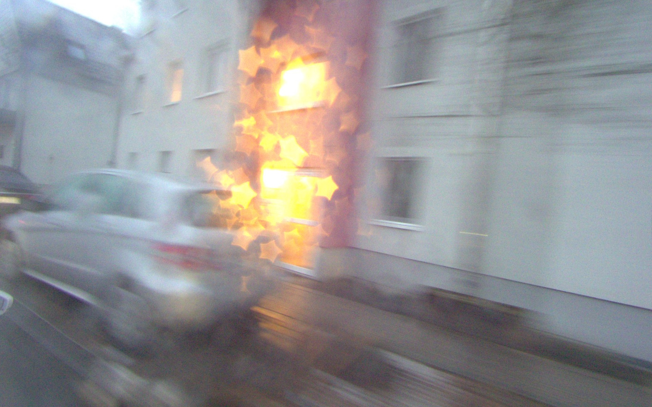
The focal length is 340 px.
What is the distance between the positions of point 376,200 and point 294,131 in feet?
7.62

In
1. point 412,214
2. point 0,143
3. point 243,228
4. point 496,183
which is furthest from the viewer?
point 0,143

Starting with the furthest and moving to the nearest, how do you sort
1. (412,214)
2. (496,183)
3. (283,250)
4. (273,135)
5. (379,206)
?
(273,135), (379,206), (412,214), (496,183), (283,250)

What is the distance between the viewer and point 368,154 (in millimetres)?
7177

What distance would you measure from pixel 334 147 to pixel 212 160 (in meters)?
3.96

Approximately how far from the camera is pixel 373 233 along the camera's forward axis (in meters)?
7.00

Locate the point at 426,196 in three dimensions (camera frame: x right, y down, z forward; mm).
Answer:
(1842, -283, 6267)

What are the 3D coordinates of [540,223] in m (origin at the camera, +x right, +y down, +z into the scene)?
(3.16, 0.16, 4.96)

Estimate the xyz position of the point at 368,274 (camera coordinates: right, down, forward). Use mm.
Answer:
(867, 1248, 7013)

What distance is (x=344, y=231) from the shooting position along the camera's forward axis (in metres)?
6.98

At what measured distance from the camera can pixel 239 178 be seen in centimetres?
789

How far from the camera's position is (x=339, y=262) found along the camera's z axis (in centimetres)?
697

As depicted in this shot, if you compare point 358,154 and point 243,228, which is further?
point 358,154

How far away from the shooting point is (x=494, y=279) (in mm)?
5445

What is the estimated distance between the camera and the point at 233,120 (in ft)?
25.7

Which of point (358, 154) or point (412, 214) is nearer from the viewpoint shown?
point (412, 214)

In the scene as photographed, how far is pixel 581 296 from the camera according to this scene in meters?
4.70

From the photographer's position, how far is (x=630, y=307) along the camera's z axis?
14.4 feet

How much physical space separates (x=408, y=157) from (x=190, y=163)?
611 centimetres

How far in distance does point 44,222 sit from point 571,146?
23.0 feet

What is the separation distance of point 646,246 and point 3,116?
21.6m

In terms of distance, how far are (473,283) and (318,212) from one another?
3.15 m
